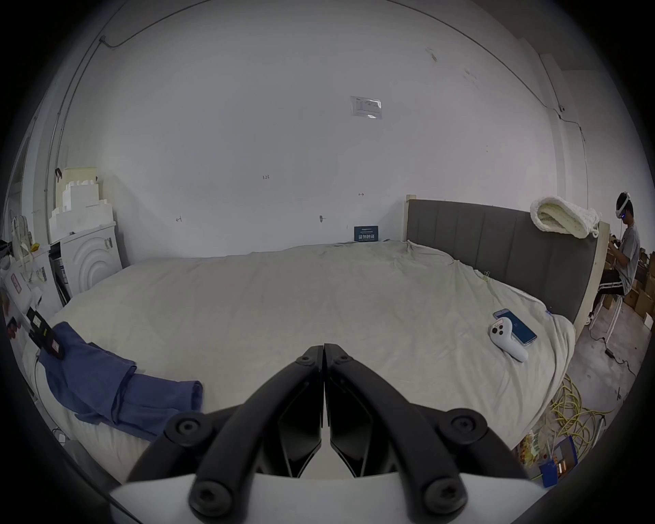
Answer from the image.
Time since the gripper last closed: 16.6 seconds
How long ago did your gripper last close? Your gripper last closed 16.6 seconds ago.
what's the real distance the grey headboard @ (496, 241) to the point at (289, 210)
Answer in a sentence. Taking depth into account, the grey headboard @ (496, 241) and the point at (289, 210) are 110.4 centimeters apart.
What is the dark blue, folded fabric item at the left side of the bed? A pair of trousers or similar clothing
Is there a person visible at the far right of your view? Yes, there is.
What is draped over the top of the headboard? A rolled-up white towel or blanket is on top of the headboard.
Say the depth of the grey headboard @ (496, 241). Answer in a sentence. The camera sees the grey headboard @ (496, 241) at a depth of 54.1 centimeters.
